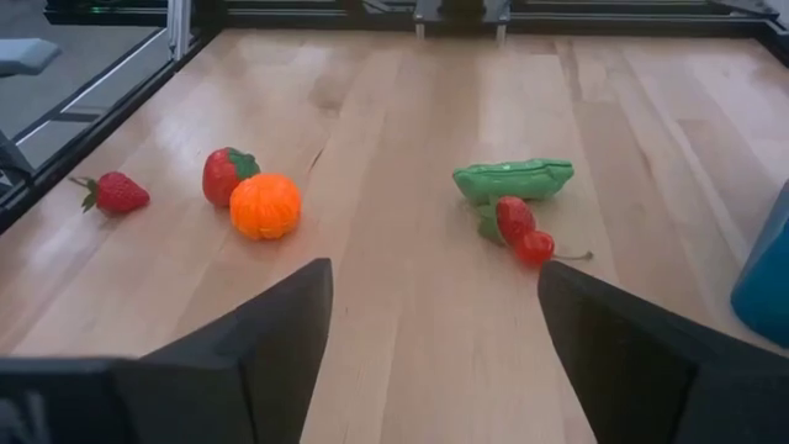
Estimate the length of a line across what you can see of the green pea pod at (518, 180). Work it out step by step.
True size ≈ 9.0 cm
Edges: (458, 186), (571, 175)
Size in pixels = √((571 - 458)² + (186 - 175)²) = 114 px
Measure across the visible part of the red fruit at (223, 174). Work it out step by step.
True size ≈ 4.6 cm
Edges: (205, 195), (243, 153)
Size in pixels = √((243 - 205)² + (195 - 153)²) = 57 px
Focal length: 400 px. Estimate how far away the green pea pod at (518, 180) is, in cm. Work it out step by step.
Distance = focal length · true size / size in pixels = 400 · 9.0 / 114 = 31.6 cm
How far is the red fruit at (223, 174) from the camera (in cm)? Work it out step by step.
Distance = focal length · true size / size in pixels = 400 · 4.6 / 57 = 32.3 cm
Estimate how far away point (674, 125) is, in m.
0.388
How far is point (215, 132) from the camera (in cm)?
41.4
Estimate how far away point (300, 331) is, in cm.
8.4
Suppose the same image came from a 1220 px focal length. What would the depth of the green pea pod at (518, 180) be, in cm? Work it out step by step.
Distance = focal length · true size / size in pixels = 1220 · 9.0 / 114 = 96.3 cm
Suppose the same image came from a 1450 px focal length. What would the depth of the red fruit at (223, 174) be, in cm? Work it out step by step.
Distance = focal length · true size / size in pixels = 1450 · 4.6 / 57 = 117.0 cm
